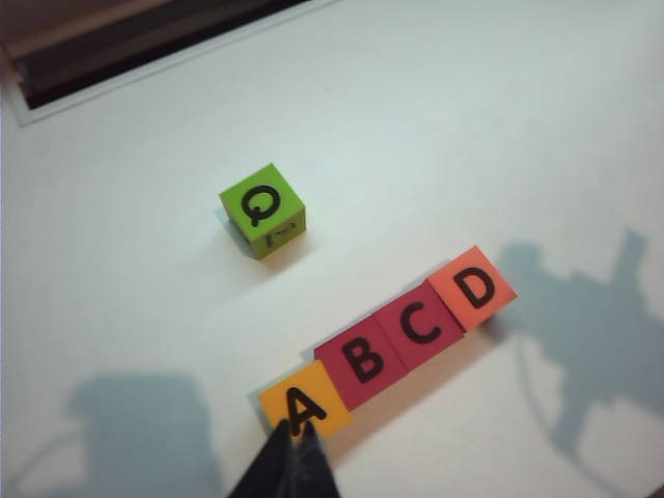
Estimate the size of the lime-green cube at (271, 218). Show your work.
Physical size ≈ 6.2 cm
Edge pixels: (245, 179), (286, 241)
Size in pixels = √((286 − 245)² + (241 − 179)²) = 74 px
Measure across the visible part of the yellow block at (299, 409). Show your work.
Physical size ≈ 4.9 cm
Edge pixels: (272, 425), (336, 390)
Size in pixels = √((336 − 272)² + (425 − 390)²) = 73 px
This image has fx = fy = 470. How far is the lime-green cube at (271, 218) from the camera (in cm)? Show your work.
Depth = focal length × physical size / size in pixels = 470 × 6.2 / 74 = 39.4 cm
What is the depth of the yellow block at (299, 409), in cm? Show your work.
Depth = focal length × physical size / size in pixels = 470 × 4.9 / 73 = 31.5 cm
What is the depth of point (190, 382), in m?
0.378
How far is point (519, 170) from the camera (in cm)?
45.6
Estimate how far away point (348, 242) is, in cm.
42.4
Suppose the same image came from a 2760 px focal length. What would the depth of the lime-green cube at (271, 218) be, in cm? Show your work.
Depth = focal length × physical size / size in pixels = 2760 × 6.2 / 74 = 231.2 cm
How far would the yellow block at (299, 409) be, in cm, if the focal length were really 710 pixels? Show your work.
Depth = focal length × physical size / size in pixels = 710 × 4.9 / 73 = 47.7 cm
